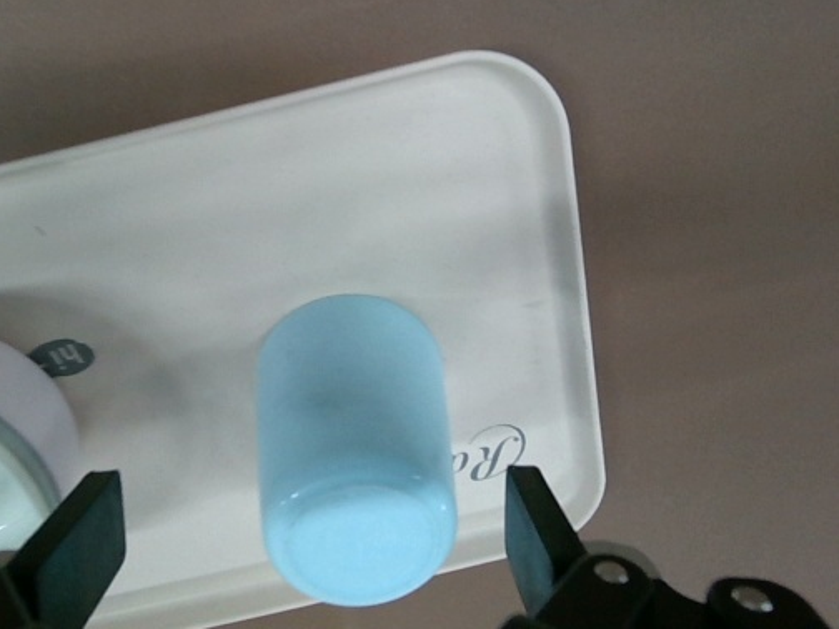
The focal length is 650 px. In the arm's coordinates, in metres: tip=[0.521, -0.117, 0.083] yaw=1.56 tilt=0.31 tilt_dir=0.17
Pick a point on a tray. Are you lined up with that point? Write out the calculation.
Tray: pixel (147, 253)
Spot straight below the gripper: (317, 417)
Gap right in the picture ≈ -0.061 m
Gap up in the picture ≈ 0.027 m
Picture right, in the arm's axes = (cos(yaw), sin(yaw)) = (cos(1.56), sin(1.56)) = (0.011, 1.000)
Picture up, in the arm's axes = (-sin(yaw), cos(yaw)) = (-1.000, 0.011)
Move = gap right · picture right + gap up · picture up = -0.061 · (0.011, 1.000) + 0.027 · (-1.000, 0.011) = (-0.028, -0.061) m
Target = tip + move = (0.521, -0.117) + (-0.028, -0.061) = (0.493, -0.178) m
Distance to move = √((-0.028)² + (-0.061)²) = 0.067 m
Lined up (within 0.02 m)? 0.067 ≥ 0.02, so no
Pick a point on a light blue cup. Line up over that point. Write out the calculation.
Light blue cup: pixel (358, 503)
Spot straight below the gripper: (317, 417)
Gap right in the picture ≈ 0.010 m
Gap up in the picture ≈ -0.011 m
Picture right, in the arm's axes = (cos(yaw), sin(yaw)) = (cos(1.56), sin(1.56)) = (0.011, 1.000)
Picture up, in the arm's axes = (-sin(yaw), cos(yaw)) = (-1.000, 0.011)
Move = gap right · picture right + gap up · picture up = 0.010 · (0.011, 1.000) + (-0.011) · (-1.000, 0.011) = (0.011, 0.010) m
Target = tip + move = (0.521, -0.117) + (0.011, 0.010) = (0.532, -0.107) m
Distance to move = √(0.011² + 0.010²) = 0.015 m
Already lined up (within 0.02 m)? 0.015 < 0.02, so yes
